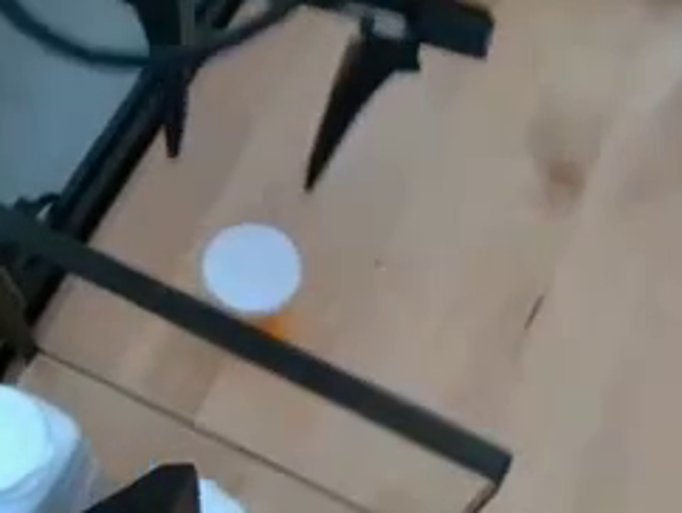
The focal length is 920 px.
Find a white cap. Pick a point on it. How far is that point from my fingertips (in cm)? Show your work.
Where the fingertips would meet: at (457, 500), depth ≈ 10.9 cm
White cap: at (252, 255), depth ≈ 42.2 cm
Forward = object depth - fingertip depth = 42.2 - 10.9 = 31.3 cm
Right of the fingertips ≈ -6.4 cm
Down from the fingertips ≈ -6.0 cm
Total distance = √(forward² + right² + down²) = √(31.3² + (-6.4)² + (-6.0)²) = 32.5 cm
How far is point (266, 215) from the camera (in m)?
0.507
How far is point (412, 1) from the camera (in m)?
0.382
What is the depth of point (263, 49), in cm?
55.5
